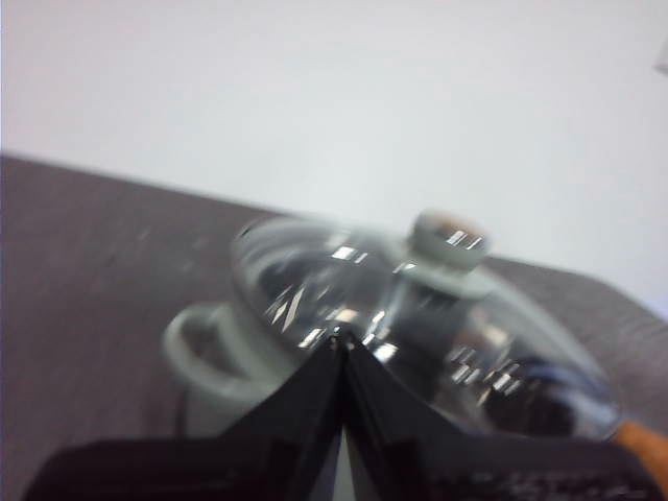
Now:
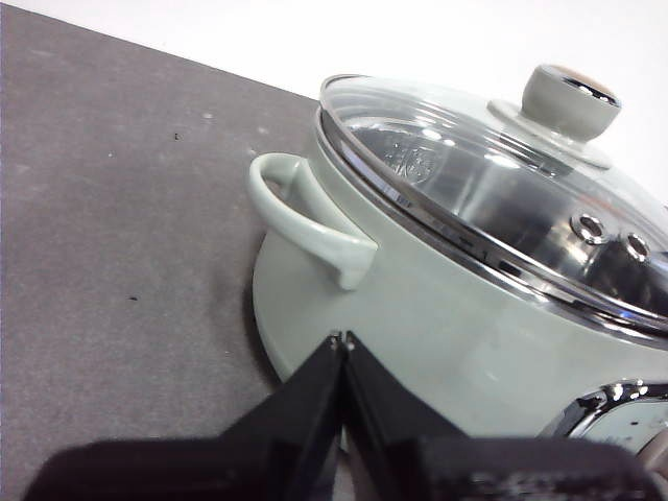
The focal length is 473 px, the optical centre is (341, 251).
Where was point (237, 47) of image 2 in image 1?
[171, 164]
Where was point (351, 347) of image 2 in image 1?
on the gripper
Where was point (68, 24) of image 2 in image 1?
[2, 155]
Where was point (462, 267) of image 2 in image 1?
hidden
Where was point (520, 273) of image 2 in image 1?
hidden
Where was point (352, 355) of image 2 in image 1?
on the gripper
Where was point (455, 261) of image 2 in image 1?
hidden
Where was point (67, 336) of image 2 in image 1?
out of view
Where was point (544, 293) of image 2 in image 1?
hidden
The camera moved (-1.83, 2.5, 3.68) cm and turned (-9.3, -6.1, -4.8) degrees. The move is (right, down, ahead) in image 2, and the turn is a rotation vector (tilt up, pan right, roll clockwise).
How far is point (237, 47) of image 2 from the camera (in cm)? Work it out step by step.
In image 1: (171, 164)
Lens distortion: small
With the camera's turn undone = (171, 164) rotated by (9.3, 6.1, 4.8) degrees = (231, 73)
Shift in y = 73 - 47 = 26 px
Pixels from centre = 73 - 251 = -178 px
Depth = (focal length · move down - pixels from centre · move ahead) / shift = (473 · 2.5 - (-178) · 3.68) / 26 = (1182.5 - (-655.04)) / 26 = 1837.54 / 26 = 70.7 cm
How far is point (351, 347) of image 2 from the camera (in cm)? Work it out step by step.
In image 1: it moves with the camera, so can't triangulate
Depth ≈ 11.7 cm
